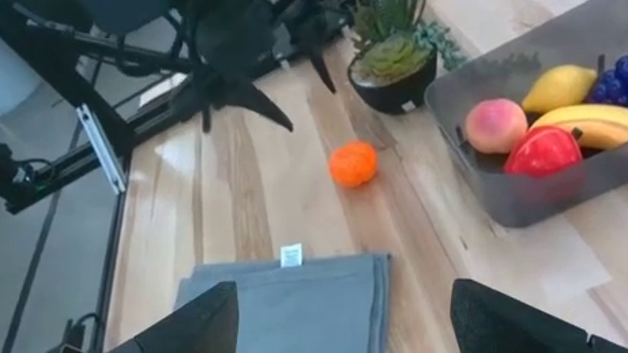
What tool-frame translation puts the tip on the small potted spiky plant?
right 0.080 meters, up 0.053 meters, forward 0.404 meters

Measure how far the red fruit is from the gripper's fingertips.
0.305 meters

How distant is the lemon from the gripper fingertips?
0.382 meters

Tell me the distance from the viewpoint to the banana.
0.365 meters

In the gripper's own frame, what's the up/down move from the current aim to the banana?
up 0.006 meters

